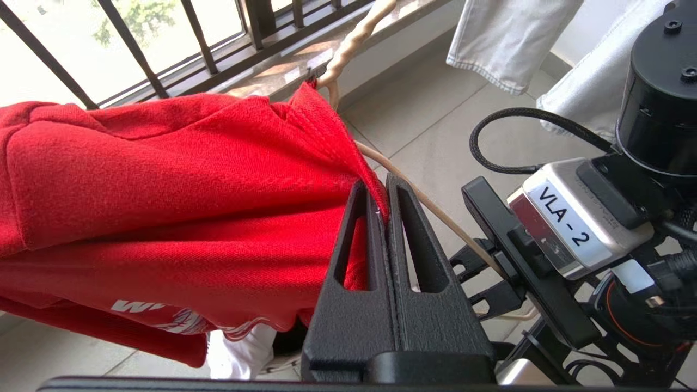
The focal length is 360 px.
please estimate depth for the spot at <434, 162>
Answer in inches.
I'd say 46.8 inches.
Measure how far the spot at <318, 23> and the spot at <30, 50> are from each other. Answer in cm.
Around 62.6 centimetres.
